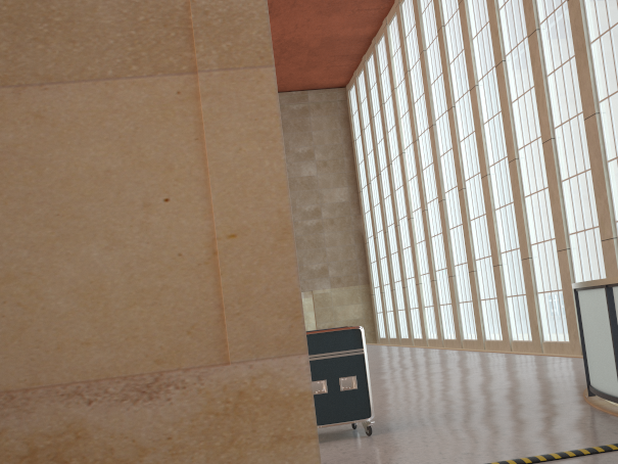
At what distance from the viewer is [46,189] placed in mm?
6286

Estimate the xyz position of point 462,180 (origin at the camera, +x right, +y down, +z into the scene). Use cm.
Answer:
(645, -217, 3783)

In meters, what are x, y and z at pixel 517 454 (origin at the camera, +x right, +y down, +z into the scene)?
(2.23, 2.38, 9.54)

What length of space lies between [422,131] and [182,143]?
3834 centimetres

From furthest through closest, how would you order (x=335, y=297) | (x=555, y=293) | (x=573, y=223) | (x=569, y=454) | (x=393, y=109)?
(x=335, y=297) → (x=393, y=109) → (x=555, y=293) → (x=573, y=223) → (x=569, y=454)

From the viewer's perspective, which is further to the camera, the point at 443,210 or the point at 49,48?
the point at 443,210

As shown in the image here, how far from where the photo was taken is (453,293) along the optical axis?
134 feet

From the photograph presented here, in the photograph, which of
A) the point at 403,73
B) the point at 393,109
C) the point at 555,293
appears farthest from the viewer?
the point at 393,109

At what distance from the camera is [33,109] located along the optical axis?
634 cm

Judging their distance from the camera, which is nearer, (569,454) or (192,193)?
(192,193)

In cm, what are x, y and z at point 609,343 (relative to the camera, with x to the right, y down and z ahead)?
(397, 148, 1176)

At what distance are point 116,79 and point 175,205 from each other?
38.5 inches

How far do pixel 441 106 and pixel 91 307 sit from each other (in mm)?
35280

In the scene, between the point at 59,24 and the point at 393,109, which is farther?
the point at 393,109

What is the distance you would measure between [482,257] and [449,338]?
24.4 feet

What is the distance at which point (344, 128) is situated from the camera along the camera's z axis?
62141 mm

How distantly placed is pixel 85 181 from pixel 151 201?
1.54 ft

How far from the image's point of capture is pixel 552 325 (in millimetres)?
29892

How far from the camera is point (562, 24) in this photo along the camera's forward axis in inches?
1055

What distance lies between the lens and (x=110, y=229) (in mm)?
6303

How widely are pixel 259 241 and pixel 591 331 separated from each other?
7.76 m

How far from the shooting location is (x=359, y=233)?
61.4 meters

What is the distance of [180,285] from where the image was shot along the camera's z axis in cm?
631
